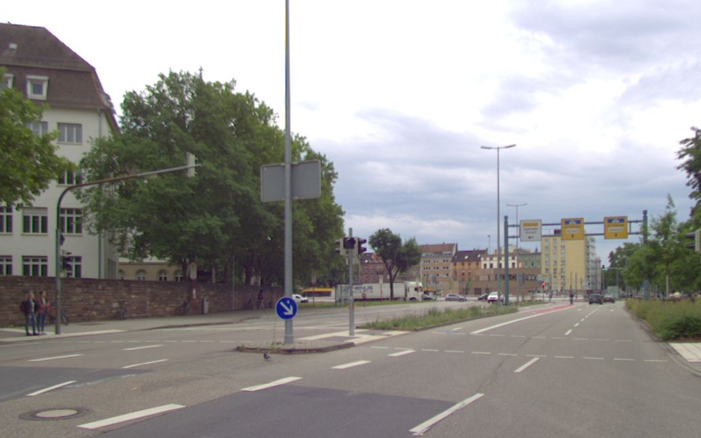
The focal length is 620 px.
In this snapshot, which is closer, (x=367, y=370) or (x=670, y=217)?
(x=367, y=370)

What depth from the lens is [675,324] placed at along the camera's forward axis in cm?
1932

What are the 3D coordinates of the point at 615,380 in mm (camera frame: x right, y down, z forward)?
(4517, 2684, 10273)

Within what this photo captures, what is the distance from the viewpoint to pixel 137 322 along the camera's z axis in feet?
101

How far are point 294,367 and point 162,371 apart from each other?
2331 millimetres

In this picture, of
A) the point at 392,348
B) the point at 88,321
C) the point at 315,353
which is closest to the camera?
the point at 315,353

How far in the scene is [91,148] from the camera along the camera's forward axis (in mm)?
47382

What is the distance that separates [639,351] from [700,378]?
15.7 ft

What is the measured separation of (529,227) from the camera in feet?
167

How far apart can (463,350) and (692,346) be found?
20.8 ft

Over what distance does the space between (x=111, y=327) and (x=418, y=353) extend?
18.2 m

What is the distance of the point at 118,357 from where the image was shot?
12912 mm

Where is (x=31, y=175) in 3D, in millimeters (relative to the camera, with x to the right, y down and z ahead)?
(-11646, -1496, 23051)

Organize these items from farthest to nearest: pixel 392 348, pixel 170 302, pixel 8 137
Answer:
1. pixel 170 302
2. pixel 8 137
3. pixel 392 348

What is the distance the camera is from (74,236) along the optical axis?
1824 inches

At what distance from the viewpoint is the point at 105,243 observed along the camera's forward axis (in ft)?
158

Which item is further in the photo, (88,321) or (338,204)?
(338,204)

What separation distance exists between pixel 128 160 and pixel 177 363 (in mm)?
31730

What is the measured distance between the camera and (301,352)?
14.3 meters

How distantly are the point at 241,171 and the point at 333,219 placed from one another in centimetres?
1054

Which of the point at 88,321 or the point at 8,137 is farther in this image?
the point at 88,321

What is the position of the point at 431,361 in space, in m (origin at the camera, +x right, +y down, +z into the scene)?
(1.68, 2.88, 12.64)

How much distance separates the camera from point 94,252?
46556 millimetres
